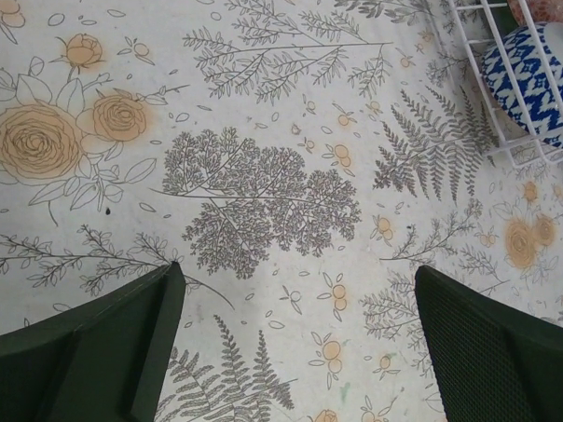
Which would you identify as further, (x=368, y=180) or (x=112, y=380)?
(x=368, y=180)

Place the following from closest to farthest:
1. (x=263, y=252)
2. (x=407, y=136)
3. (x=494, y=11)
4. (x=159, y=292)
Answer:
(x=159, y=292) < (x=263, y=252) < (x=407, y=136) < (x=494, y=11)

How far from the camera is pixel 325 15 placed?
29.6 centimetres

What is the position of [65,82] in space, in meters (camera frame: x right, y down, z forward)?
(-0.111, -0.066, 0.213)

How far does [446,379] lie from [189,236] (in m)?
0.153

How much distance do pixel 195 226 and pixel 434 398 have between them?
0.670 ft

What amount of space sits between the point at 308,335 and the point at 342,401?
0.047m

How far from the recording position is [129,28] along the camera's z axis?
0.762 ft

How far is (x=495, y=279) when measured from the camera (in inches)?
12.65

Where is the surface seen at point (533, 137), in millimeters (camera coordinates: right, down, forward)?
(190, -55, 291)

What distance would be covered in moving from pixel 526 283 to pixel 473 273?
66 mm

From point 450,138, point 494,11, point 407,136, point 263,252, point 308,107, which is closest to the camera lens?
point 263,252

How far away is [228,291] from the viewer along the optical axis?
227 mm

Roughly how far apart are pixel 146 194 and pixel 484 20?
36.2 cm

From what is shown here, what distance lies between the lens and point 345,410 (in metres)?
0.243

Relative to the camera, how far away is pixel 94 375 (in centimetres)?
8.7

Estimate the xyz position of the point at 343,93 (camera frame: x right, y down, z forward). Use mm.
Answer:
(45, -85, 289)

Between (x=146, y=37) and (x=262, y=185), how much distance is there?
0.353ft

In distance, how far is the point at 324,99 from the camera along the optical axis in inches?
11.07

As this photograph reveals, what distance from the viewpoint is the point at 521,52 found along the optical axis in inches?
11.72

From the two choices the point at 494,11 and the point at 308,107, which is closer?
the point at 308,107

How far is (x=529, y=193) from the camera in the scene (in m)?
0.363
